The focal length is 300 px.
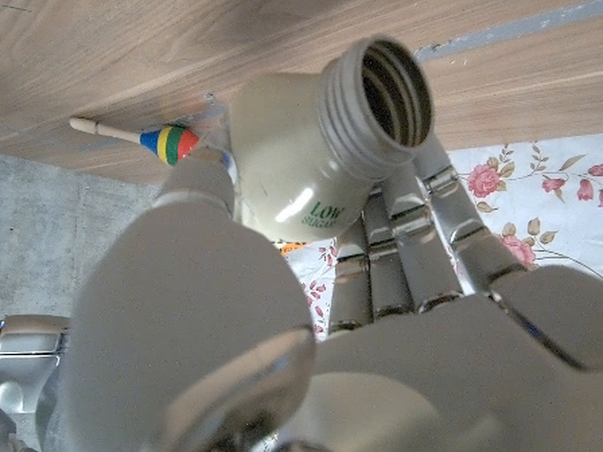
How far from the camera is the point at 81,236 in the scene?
0.840m

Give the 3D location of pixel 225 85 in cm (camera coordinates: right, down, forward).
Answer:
(-8.4, -14.5, 35.1)

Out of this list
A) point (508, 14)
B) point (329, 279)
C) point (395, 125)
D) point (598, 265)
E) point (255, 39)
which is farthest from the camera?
point (329, 279)

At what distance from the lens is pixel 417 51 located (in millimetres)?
268

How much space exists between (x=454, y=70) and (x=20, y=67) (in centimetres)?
45.8

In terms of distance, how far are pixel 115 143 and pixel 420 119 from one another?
62.3 cm

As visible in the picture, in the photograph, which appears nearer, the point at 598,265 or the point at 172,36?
the point at 172,36

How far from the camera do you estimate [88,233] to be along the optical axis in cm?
85.2

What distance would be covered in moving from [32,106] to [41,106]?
12 millimetres

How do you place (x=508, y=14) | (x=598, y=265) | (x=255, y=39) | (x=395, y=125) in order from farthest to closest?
1. (x=598, y=265)
2. (x=255, y=39)
3. (x=508, y=14)
4. (x=395, y=125)

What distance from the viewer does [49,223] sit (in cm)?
78.3

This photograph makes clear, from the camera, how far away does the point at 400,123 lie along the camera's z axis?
102mm

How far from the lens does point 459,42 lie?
252 millimetres

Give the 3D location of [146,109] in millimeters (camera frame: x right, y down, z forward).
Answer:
(-210, -145, 433)

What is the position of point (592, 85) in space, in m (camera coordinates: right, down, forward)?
(0.299, -0.132, 0.292)

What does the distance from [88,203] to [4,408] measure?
2.139ft

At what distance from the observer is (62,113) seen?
46.8 cm

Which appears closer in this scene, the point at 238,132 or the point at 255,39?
the point at 238,132

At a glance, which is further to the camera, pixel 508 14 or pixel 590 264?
pixel 590 264

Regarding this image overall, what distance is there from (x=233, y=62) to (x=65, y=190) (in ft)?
2.405

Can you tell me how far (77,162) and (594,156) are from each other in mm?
981

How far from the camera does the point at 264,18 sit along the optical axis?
0.248 m

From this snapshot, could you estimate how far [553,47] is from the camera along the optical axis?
24.8cm
